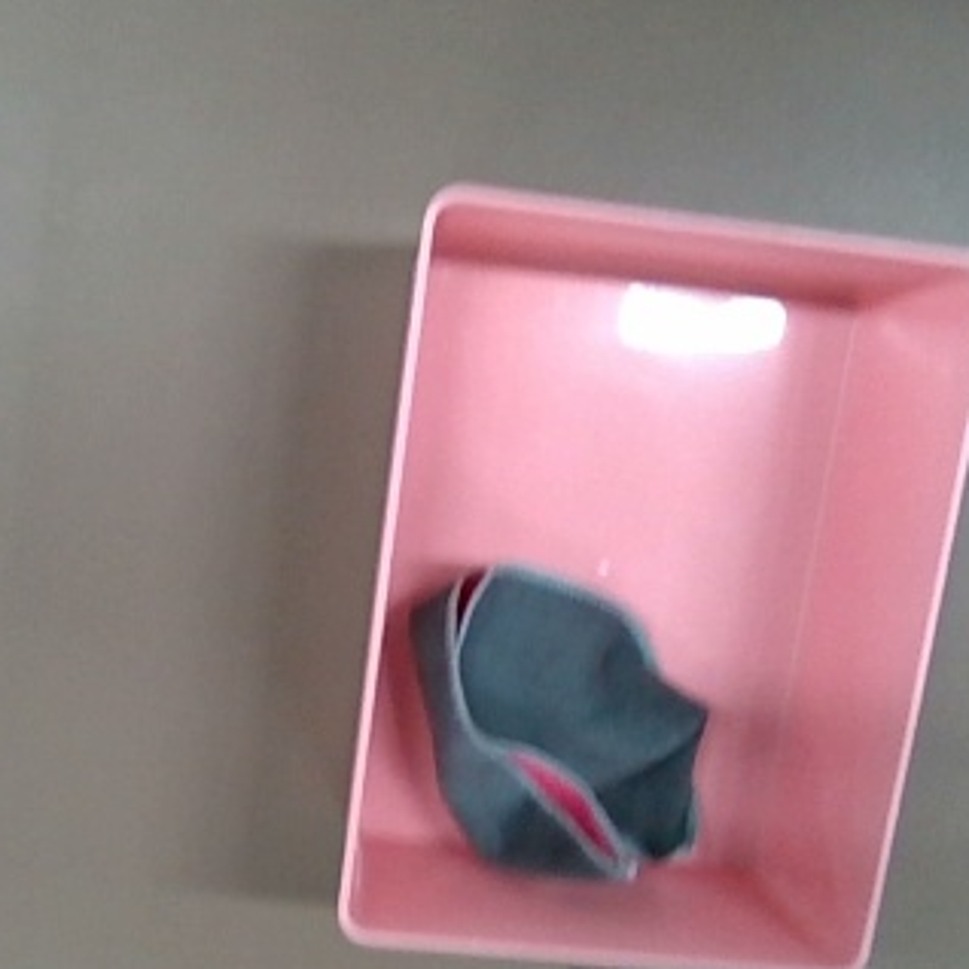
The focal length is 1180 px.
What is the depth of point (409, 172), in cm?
56.7
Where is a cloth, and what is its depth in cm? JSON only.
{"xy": [556, 735], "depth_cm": 59.5}
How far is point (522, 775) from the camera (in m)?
0.593
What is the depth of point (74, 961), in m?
0.624
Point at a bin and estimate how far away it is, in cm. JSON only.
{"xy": [912, 626], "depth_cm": 52.6}
